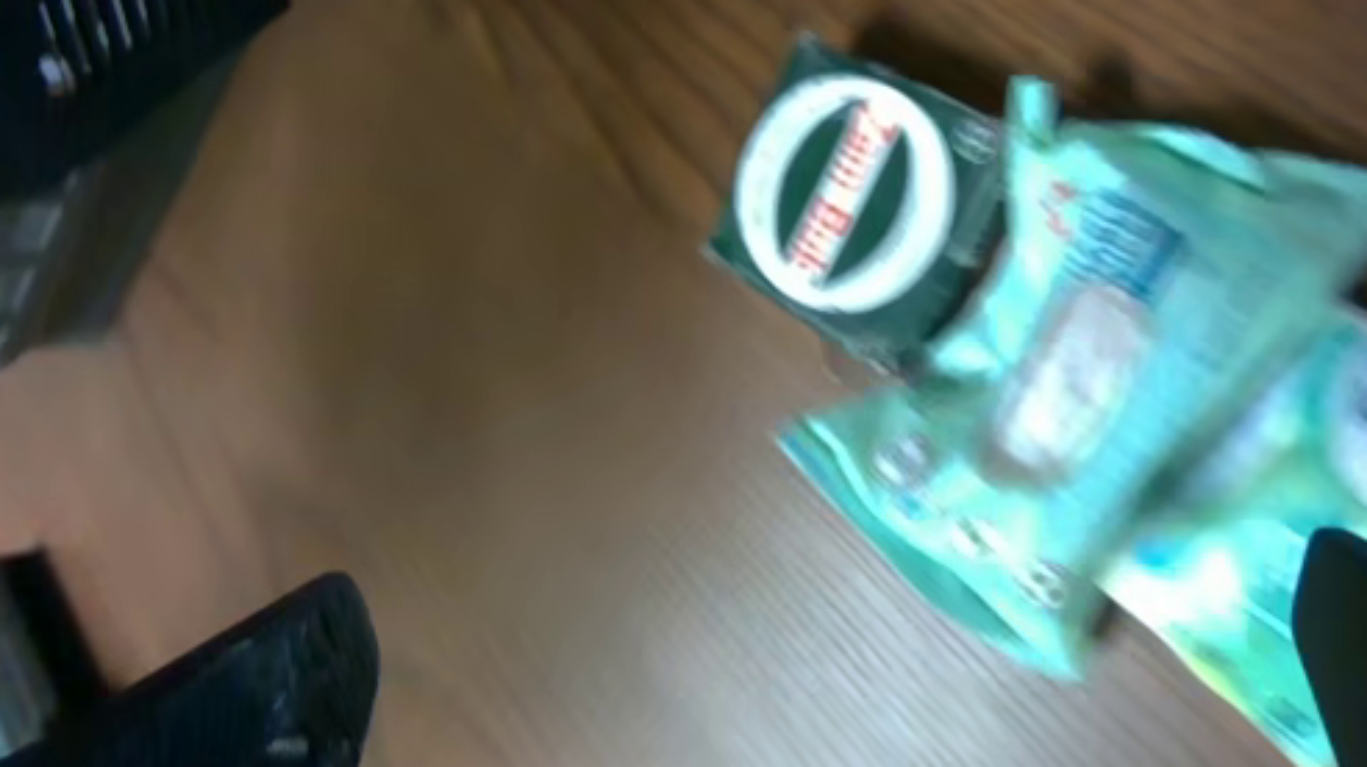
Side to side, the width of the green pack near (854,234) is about 6.6 centimetres.
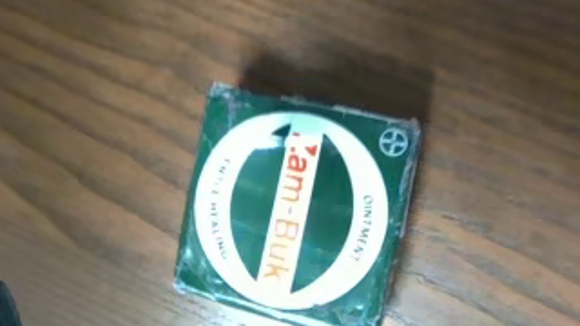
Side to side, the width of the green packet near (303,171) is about 6.2 centimetres.
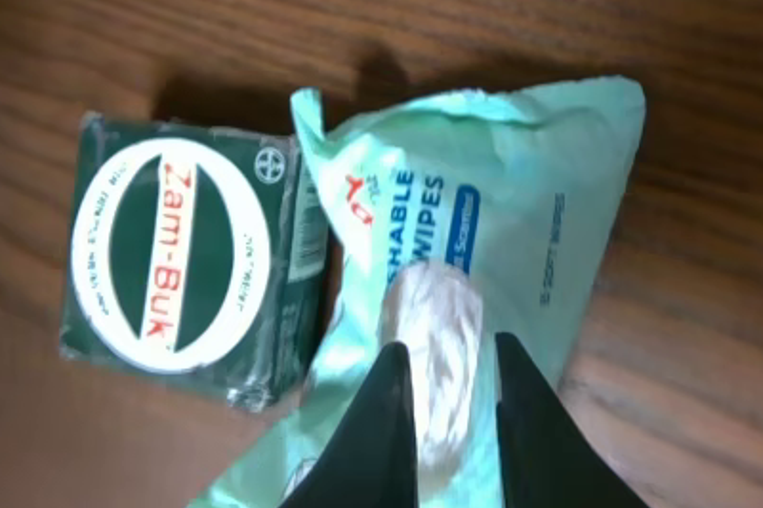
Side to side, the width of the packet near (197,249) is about 6.5 centimetres.
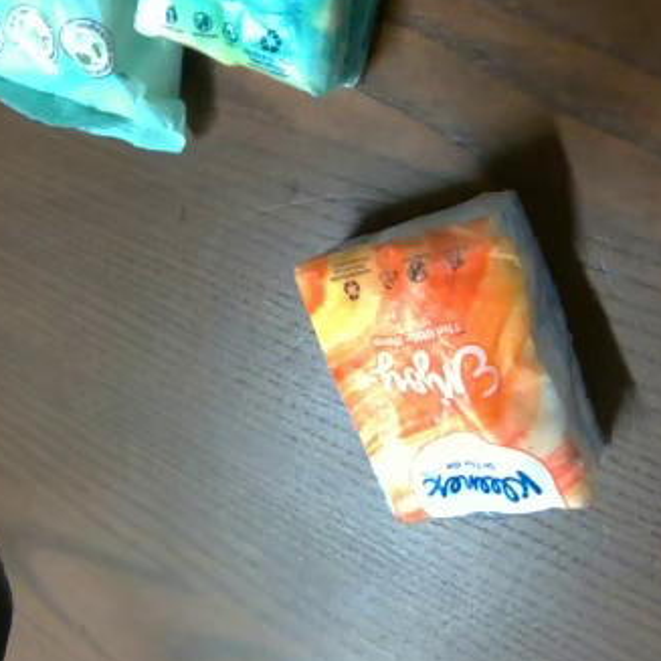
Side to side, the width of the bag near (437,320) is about 5.4 centimetres.
